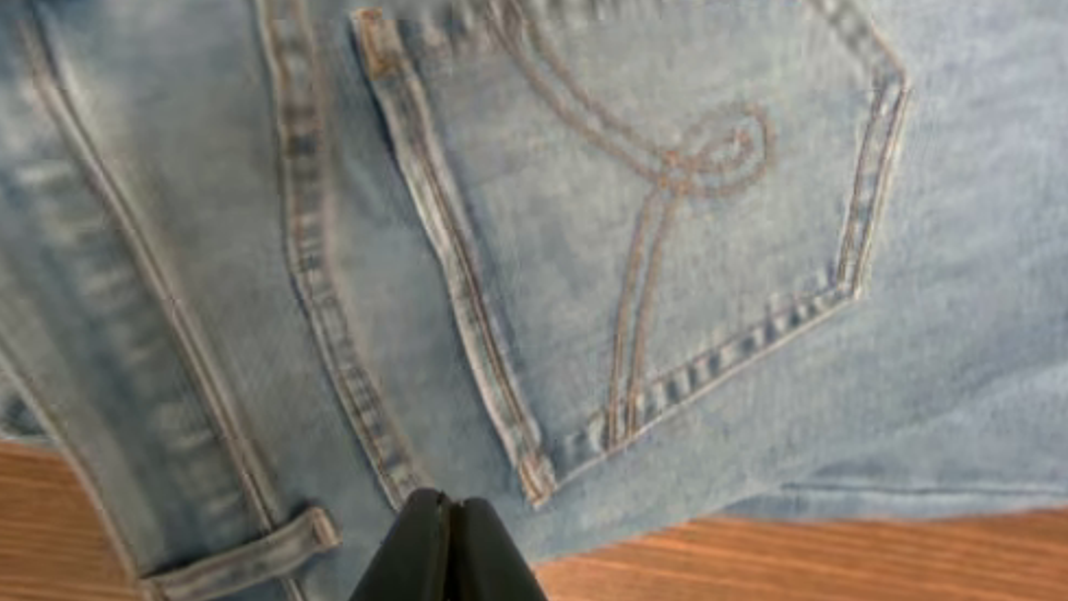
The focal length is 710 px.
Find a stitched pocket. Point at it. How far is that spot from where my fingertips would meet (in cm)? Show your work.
Where the fingertips would meet: pixel (447, 527), depth ≈ 9.5 cm
Stitched pocket: pixel (643, 99), depth ≈ 21.6 cm
Forward = object depth - fingertip depth = 21.6 - 9.5 = 12.1 cm
Right of the fingertips ≈ 5.8 cm
Down from the fingertips ≈ -8.8 cm
Total distance = sqrt(forward^2 + right^2 + down^2) = sqrt(12.1^2 + 5.8^2 + (-8.8)^2) = 16.0 cm
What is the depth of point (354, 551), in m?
0.21
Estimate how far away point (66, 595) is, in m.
0.21
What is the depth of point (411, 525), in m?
0.08
